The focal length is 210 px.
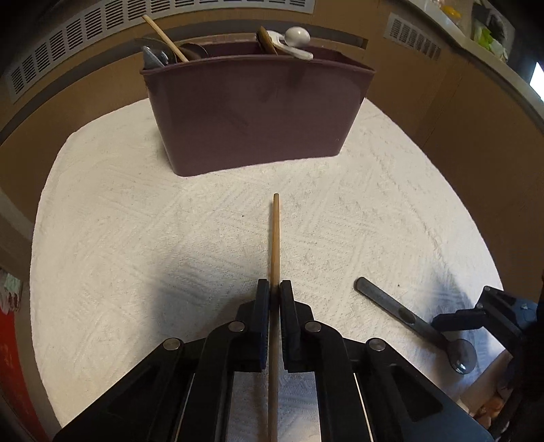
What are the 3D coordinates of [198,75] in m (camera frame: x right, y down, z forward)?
(-0.047, -0.098, 0.099)

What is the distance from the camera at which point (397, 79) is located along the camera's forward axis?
15.27 inches

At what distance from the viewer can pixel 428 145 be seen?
1.981 ft

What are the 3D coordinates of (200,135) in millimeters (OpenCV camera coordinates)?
(-56, -73, 143)

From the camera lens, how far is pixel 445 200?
0.206 meters

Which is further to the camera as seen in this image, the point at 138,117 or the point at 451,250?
the point at 138,117

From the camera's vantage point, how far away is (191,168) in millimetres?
170

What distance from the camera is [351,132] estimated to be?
242mm

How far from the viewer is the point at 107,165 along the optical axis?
0.177 meters

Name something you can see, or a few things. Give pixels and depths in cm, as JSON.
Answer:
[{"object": "white textured cloth", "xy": [136, 221], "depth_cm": 14.9}, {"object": "wooden chopstick", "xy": [274, 238], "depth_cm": 15.1}, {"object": "maroon utensil bin", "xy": [255, 112], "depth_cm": 14.0}]

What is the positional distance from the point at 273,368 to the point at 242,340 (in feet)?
0.171

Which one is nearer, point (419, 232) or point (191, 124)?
point (191, 124)

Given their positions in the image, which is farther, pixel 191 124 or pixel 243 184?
pixel 243 184

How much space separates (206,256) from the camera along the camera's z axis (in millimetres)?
142

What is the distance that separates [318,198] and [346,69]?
0.376 ft

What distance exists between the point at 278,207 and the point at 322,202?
0.131 feet

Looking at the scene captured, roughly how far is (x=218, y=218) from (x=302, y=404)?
14.8 centimetres

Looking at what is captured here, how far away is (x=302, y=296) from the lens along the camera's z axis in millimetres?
135
